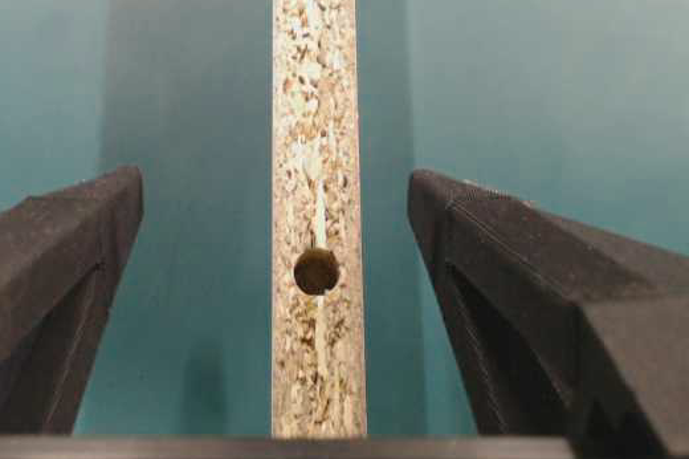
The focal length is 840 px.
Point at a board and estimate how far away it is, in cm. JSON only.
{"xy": [316, 40], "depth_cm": 15.0}
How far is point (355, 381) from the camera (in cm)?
13.2
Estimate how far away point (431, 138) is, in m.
0.197
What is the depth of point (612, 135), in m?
0.197
